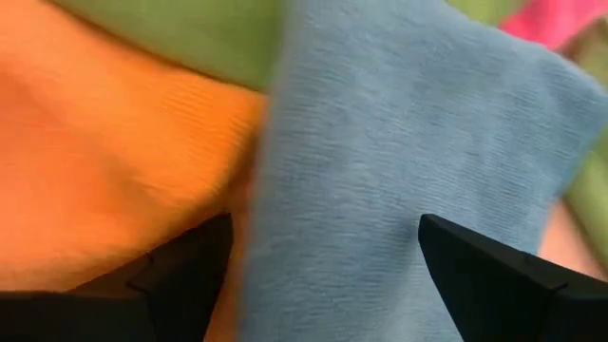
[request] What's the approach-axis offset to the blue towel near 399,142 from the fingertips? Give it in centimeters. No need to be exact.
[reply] Approx. 1 centimeter.
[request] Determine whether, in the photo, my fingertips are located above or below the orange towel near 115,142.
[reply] The fingertips appear below the orange towel near 115,142 in the photo.
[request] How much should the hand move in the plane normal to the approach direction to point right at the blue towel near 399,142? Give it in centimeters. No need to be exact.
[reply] Move the gripper 2 centimeters to the right and 3 centimeters up.
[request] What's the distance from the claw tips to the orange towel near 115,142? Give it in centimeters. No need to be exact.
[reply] The orange towel near 115,142 is 7 centimeters away.
